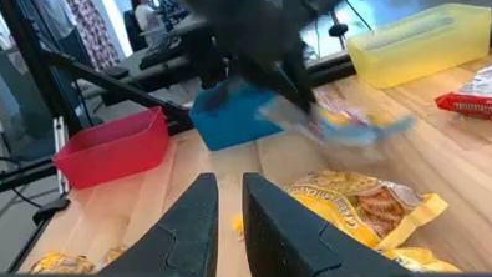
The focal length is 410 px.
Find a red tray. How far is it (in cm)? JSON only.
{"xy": [116, 149], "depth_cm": 65.3}
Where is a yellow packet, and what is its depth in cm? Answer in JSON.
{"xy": [370, 207], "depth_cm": 31.8}
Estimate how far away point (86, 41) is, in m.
4.04
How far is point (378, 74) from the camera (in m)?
0.61
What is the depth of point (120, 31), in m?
4.55
